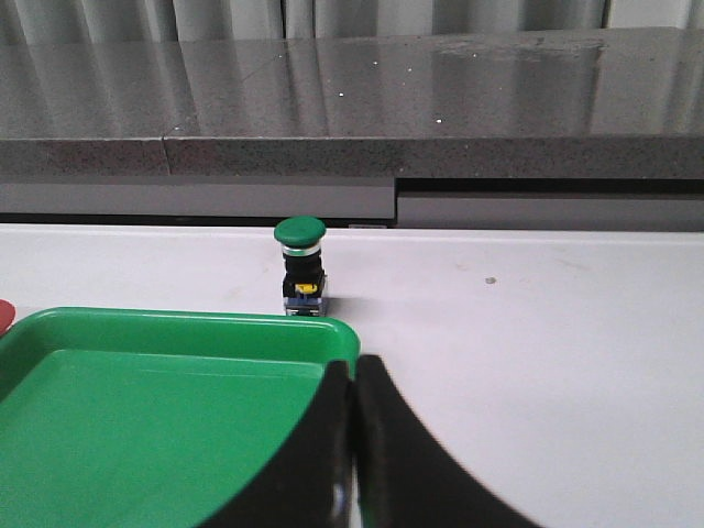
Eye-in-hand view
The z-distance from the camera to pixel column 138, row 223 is 0.595 metres.
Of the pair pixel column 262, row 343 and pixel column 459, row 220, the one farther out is pixel column 459, row 220.
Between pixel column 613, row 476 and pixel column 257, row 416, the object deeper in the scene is pixel column 257, row 416.
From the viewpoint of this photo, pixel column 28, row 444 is 0.328 metres away.
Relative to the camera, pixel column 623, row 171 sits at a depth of 0.483 metres.
